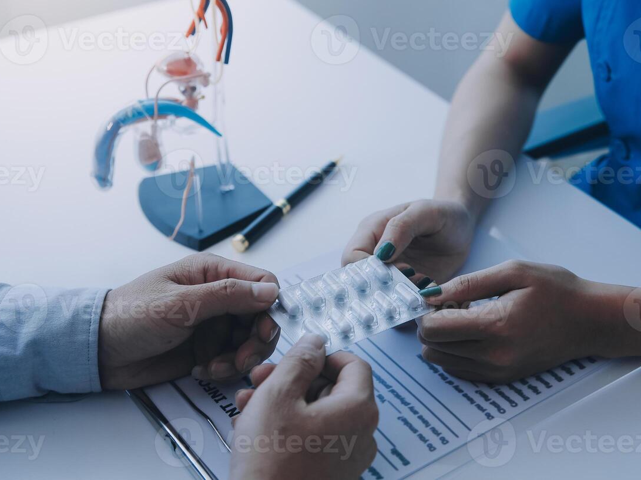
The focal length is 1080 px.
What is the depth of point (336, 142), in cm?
105.1
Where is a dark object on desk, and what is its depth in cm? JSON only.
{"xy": [214, 205], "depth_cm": 95.3}
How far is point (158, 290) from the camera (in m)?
0.790
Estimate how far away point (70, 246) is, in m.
0.907
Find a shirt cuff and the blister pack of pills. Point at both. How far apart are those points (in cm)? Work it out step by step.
Shirt cuff: pixel (46, 341), depth ≈ 77.5 cm
Blister pack of pills: pixel (349, 303), depth ≈ 79.5 cm
Gap in the image plane ≈ 21.8 cm
Depth gap = 79.5 − 77.5 = 2.0 cm
Straight-line distance = √(gap in the image plane² + depth gap²) = √(21.8² + 2.0²) = 21.9 cm
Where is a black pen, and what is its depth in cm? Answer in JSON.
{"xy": [281, 208], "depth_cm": 94.7}
